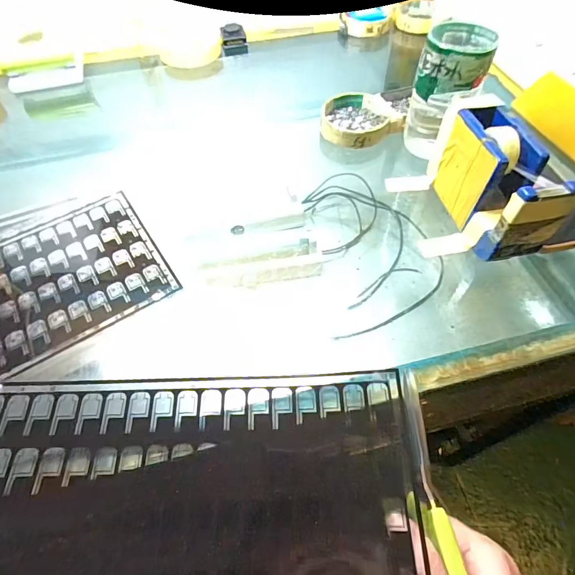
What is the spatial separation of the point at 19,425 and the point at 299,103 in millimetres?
690

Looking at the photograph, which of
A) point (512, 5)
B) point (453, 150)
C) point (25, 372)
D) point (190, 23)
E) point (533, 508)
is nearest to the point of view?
point (25, 372)

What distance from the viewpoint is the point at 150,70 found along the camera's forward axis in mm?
656

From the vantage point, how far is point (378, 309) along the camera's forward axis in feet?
1.72

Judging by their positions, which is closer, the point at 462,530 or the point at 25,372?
the point at 462,530

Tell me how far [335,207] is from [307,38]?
0.31m

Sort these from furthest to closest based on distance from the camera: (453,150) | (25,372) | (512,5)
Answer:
(512,5) → (453,150) → (25,372)

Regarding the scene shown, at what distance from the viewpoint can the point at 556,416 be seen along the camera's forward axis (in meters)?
0.89

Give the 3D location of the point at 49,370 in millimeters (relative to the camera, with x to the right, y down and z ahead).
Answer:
(-181, 63, 281)

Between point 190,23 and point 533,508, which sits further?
point 533,508

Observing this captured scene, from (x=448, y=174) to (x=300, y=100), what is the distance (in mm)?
471

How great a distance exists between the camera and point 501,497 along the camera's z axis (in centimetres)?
90.4

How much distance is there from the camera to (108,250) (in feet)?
1.14

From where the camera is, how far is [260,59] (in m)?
0.66

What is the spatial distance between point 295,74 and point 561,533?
1164mm

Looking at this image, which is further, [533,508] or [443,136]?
[533,508]

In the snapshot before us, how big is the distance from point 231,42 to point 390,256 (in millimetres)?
431

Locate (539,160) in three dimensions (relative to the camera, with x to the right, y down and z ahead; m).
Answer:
(0.201, -0.101, 0.295)

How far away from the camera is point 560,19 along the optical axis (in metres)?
0.44

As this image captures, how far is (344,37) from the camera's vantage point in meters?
0.63

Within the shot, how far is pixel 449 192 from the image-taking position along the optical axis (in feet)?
1.17

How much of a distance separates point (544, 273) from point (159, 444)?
1.791ft

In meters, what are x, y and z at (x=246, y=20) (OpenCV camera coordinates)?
(-0.068, -0.445, 0.615)
